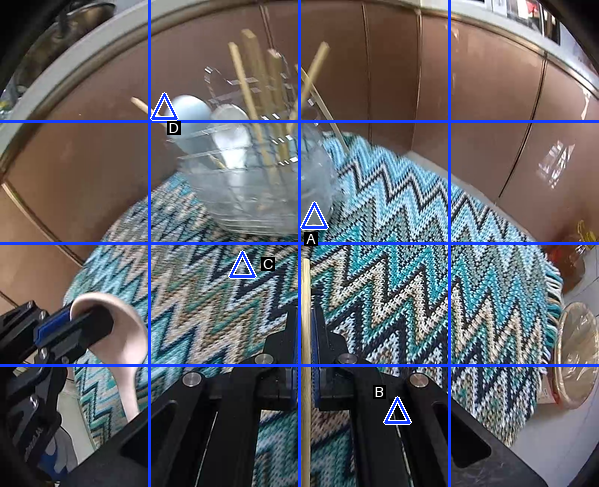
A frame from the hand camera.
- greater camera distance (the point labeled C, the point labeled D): the point labeled D
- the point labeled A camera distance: 22 centimetres
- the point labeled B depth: 6 centimetres
